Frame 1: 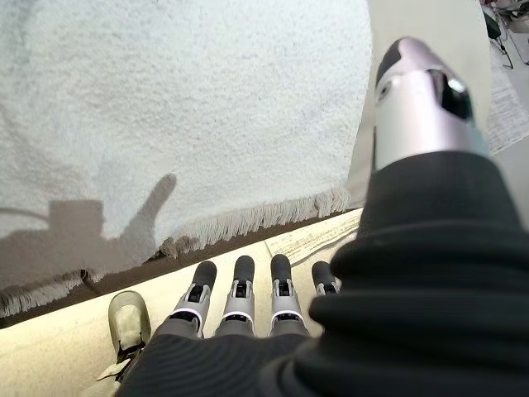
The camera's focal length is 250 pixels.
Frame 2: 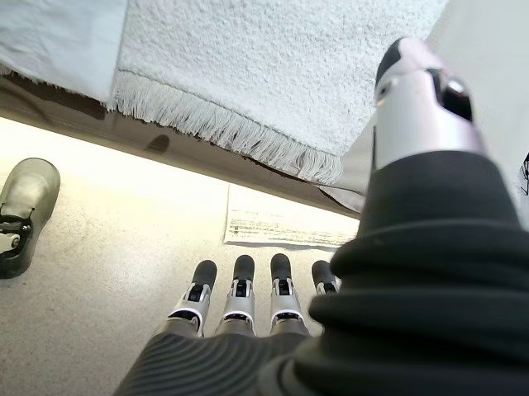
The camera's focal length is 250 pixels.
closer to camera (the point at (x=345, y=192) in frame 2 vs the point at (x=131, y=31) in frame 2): the point at (x=131, y=31) in frame 2
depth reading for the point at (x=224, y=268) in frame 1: 62.9 centimeters
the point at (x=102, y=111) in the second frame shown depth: 30.3 centimeters
